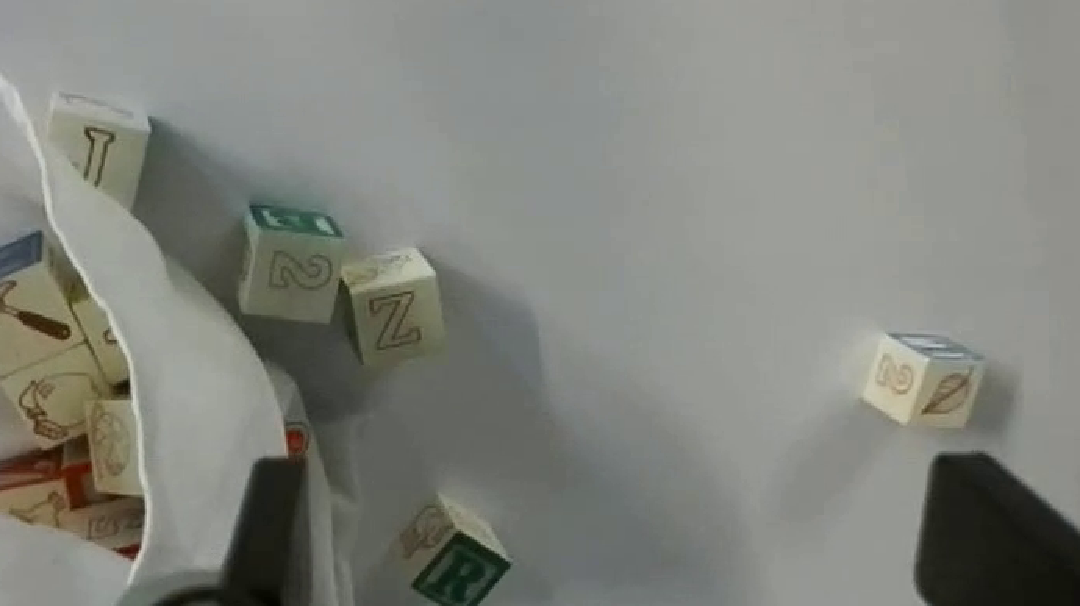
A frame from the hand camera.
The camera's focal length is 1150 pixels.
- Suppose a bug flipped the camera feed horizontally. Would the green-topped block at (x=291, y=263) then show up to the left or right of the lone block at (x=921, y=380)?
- Right
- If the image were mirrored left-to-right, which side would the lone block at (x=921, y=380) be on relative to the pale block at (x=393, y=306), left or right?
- Left
